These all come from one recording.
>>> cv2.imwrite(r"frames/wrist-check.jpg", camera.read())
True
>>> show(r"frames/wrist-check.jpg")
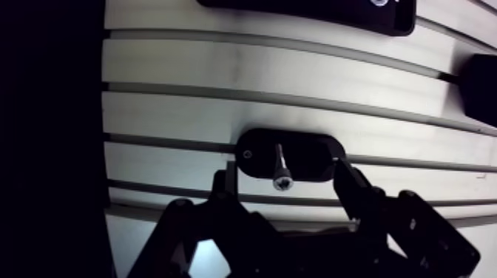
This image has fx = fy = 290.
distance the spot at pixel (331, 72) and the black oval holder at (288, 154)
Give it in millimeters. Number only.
83
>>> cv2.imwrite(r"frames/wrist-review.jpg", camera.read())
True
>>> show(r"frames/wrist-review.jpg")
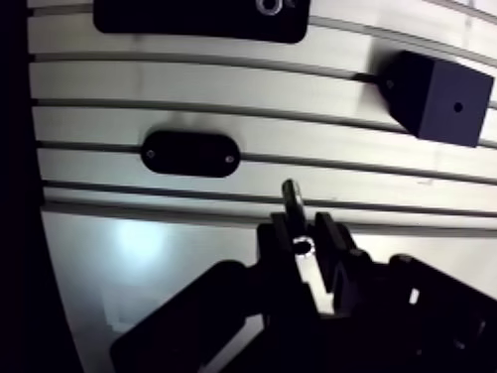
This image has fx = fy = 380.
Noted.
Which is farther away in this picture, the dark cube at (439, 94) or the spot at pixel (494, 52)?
spot at pixel (494, 52)
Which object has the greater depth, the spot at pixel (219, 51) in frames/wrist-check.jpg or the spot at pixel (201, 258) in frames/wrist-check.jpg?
spot at pixel (201, 258) in frames/wrist-check.jpg
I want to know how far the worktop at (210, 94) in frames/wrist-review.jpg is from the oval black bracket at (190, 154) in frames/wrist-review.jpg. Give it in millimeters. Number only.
64
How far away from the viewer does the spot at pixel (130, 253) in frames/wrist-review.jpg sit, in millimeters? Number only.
443
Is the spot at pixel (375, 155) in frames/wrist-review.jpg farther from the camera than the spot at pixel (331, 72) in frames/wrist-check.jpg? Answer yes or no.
Yes
